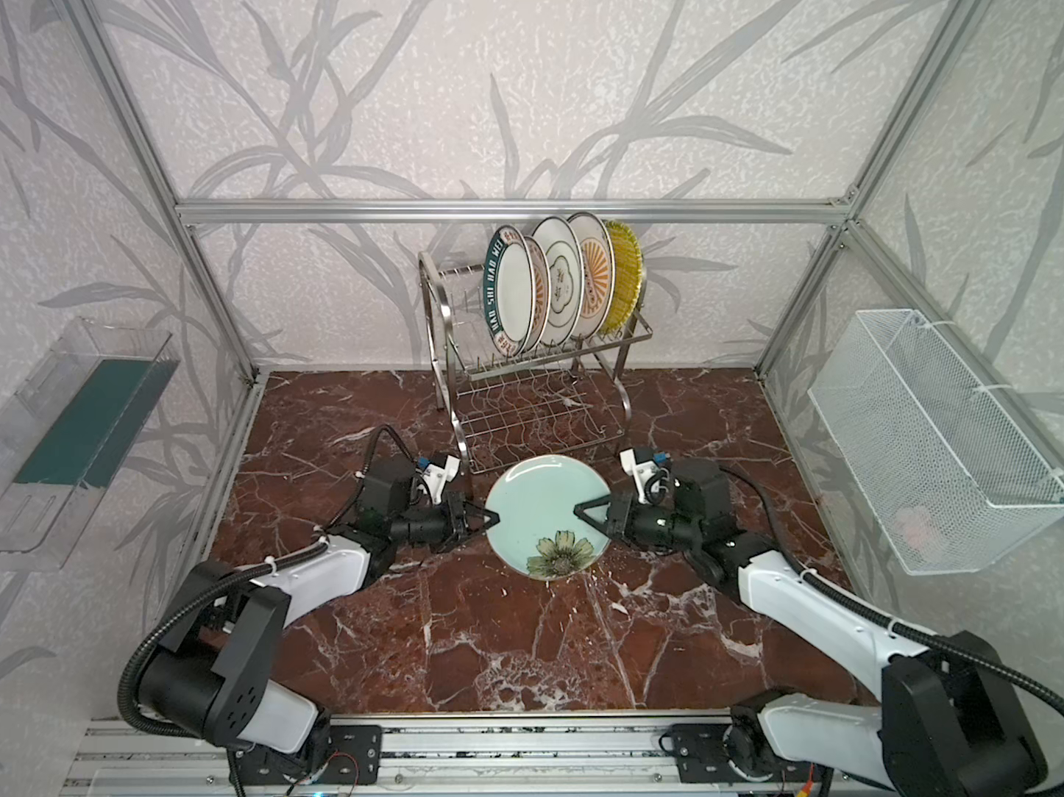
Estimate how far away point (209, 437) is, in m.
1.127
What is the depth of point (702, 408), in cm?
118.0
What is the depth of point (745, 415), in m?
1.163
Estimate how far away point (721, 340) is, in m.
1.238
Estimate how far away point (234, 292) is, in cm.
111.7
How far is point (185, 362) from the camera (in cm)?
104.3
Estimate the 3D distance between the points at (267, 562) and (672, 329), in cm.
100.1
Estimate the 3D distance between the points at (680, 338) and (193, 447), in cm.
106.5
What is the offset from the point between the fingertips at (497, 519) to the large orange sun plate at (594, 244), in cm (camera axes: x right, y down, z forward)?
15.2, -42.9, 0.1
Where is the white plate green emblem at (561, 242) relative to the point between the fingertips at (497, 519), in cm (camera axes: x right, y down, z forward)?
9.9, -43.2, -0.2
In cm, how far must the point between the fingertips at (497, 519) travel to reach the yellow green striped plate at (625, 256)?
45.9
